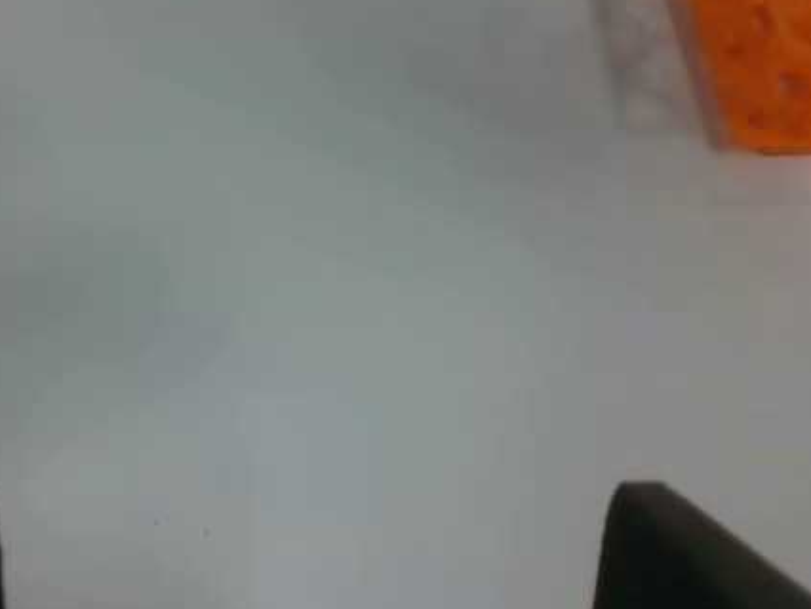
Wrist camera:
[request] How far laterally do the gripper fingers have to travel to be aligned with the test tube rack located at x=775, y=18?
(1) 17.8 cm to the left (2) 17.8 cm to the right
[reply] 2
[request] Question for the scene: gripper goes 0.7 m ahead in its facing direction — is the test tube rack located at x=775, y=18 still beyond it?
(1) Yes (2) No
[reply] 2
